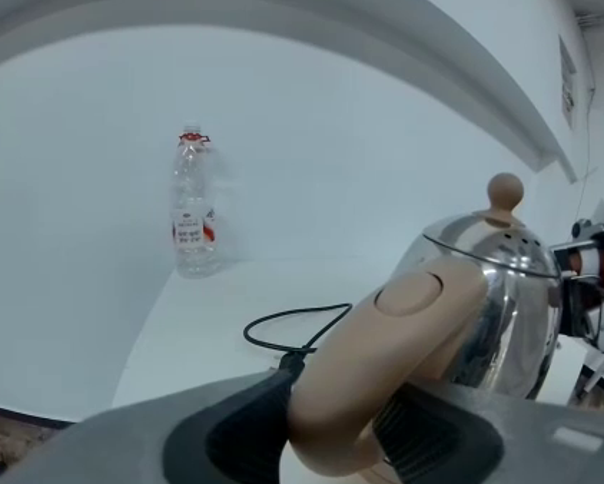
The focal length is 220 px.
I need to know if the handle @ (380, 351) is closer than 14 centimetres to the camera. yes
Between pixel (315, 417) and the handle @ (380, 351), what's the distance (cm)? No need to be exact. 4 centimetres
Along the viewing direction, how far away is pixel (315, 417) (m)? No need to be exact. 0.06 metres
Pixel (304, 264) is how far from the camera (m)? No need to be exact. 0.57 metres
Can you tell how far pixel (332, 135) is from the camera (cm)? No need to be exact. 52 centimetres
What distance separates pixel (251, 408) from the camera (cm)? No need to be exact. 6 centimetres
